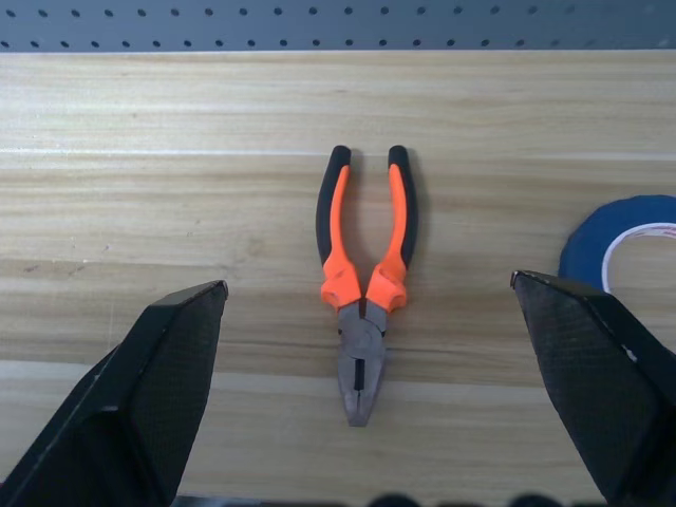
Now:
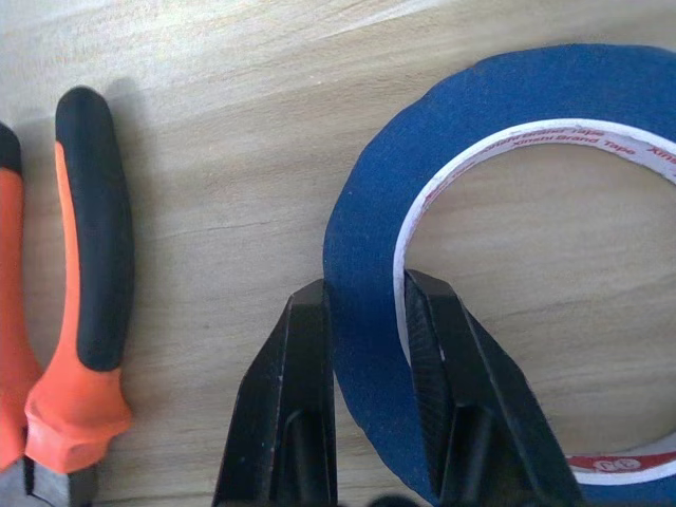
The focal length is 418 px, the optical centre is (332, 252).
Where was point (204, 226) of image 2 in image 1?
[450, 223]
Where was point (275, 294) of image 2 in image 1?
[487, 261]
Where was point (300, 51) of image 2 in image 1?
[505, 159]
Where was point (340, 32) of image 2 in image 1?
[525, 157]
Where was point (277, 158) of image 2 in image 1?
[491, 201]
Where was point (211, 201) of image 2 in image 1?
[455, 212]
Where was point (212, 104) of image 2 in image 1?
[458, 171]
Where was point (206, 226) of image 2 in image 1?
[451, 223]
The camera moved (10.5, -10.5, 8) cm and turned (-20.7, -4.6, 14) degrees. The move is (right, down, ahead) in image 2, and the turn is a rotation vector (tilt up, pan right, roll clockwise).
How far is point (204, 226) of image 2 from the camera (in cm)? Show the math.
In image 1: (450, 223)
Lens distortion: small
Corrected for the turn = (450, 223) rotated by (20.7, 4.6, -14) degrees = (471, 20)
Parallax in x = 471 − 204 = 267 px
Pixels from centre = 471 − 332 = 139 px
Depth = (focal length × move right − pixels from centre × move ahead) ÷ parallax = (418 × 10.5 − 139 × 8) ÷ 267 = (4389 − 1112) ÷ 267 = 3277 ÷ 267 = 12.3 cm
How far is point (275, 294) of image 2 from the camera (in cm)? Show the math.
In image 1: (487, 261)
Lens distortion: small
Corrected for the turn = (487, 261) rotated by (20.7, 4.6, -14) degrees = (518, 55)
Parallax in x = 518 − 275 = 243 px
Pixels from centre = 518 − 332 = 186 px
Depth = (focal length × move right − pixels from centre × move ahead) ÷ parallax = (418 × 10.5 − 186 × 8) ÷ 243 = (4389 − 1488) ÷ 243 = 2901 ÷ 243 = 11.9 cm
